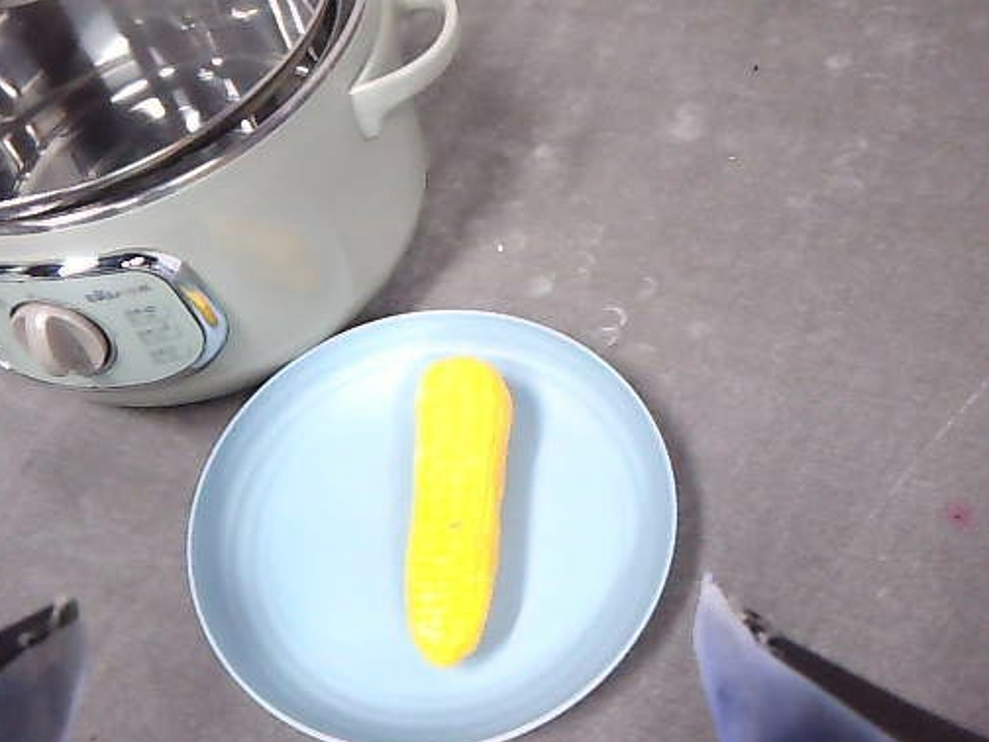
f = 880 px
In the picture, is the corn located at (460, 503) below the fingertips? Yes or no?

No.

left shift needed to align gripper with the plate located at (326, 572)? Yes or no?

Yes.

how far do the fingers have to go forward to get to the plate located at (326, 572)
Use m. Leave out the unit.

0.214

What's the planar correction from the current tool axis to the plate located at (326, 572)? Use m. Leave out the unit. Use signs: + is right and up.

[-0.030, -0.110]

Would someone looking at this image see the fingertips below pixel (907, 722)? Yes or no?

No.

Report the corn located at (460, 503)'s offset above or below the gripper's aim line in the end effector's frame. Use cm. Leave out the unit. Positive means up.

-7.0

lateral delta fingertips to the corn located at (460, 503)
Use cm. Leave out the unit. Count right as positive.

2.5

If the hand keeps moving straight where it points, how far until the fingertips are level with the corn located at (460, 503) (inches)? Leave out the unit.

7.8

